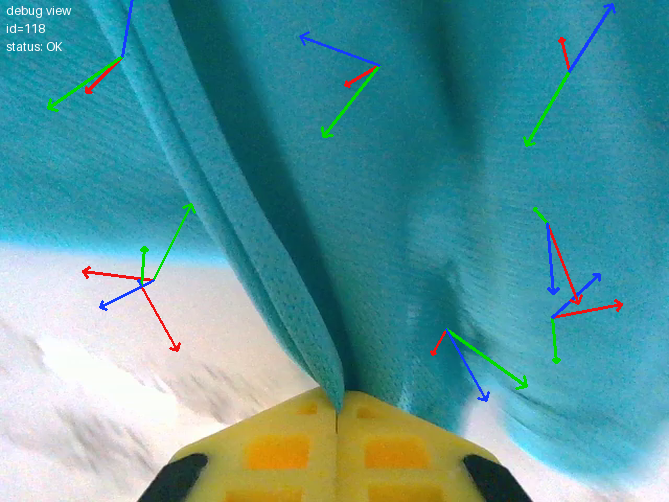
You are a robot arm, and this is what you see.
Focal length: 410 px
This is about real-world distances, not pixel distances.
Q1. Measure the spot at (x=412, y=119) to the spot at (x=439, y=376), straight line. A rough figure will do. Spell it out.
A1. six centimetres

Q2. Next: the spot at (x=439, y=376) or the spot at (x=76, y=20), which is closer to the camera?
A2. the spot at (x=76, y=20)

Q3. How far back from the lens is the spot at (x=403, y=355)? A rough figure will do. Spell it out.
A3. ten centimetres

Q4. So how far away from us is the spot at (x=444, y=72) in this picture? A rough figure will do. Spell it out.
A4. nine centimetres

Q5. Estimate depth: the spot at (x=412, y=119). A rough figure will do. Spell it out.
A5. nine centimetres

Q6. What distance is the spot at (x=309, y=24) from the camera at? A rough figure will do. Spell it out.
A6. nine centimetres

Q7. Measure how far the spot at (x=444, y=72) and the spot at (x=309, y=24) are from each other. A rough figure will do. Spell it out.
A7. three centimetres

